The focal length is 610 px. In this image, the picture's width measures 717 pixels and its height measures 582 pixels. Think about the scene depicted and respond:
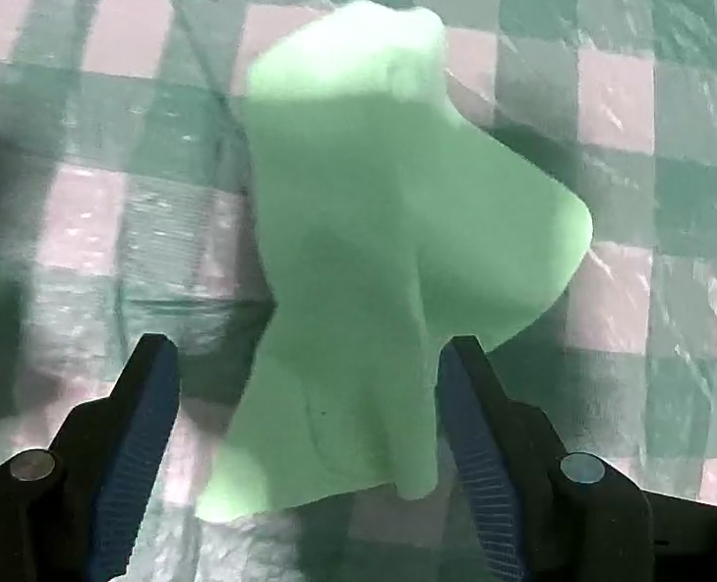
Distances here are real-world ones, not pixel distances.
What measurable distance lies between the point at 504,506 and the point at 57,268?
163mm

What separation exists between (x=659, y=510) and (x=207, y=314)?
147 millimetres

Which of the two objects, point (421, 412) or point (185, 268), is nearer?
point (421, 412)

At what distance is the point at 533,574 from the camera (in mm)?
70

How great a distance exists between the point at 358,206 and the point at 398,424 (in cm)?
6.4

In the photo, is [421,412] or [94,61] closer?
[421,412]

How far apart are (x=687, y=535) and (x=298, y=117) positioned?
4.92 inches

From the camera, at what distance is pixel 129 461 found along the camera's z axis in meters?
0.088

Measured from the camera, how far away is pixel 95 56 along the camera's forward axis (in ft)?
0.623

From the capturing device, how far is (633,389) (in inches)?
7.35

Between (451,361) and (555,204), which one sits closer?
(451,361)

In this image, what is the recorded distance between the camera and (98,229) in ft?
0.617

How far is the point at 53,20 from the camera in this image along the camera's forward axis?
18.7 cm

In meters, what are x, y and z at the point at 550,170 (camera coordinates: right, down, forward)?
(0.065, -0.039, 0.193)

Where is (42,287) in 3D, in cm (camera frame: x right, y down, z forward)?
(-10.5, 0.1, 18.4)

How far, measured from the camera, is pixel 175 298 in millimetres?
189

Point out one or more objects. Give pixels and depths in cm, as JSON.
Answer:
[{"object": "pale green soft cloth", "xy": [385, 243], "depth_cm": 14.8}]

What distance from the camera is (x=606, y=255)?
191 mm
